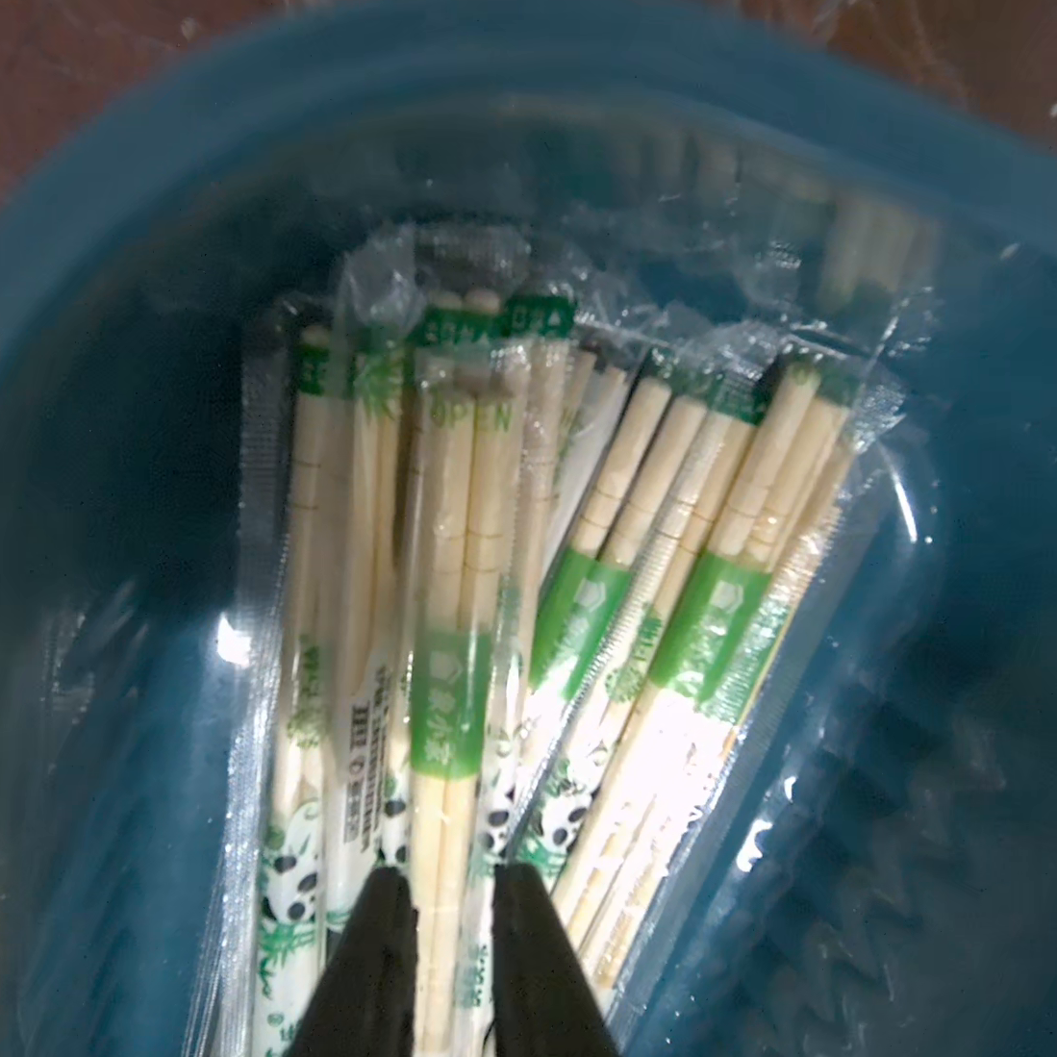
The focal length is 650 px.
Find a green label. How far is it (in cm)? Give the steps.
Position in the image: (722, 593)
Opposite edges: (678, 692), (736, 563)
Size in the image = √((736 - 678)² + (692 - 563)²) = 141 px
Actual size ≈ 2.7 cm
Depth = focal length × actual size / size in the image = 650 × 2.7 / 141 = 12.4 cm
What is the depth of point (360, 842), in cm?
11.8
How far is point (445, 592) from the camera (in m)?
0.10
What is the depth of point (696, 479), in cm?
11.5
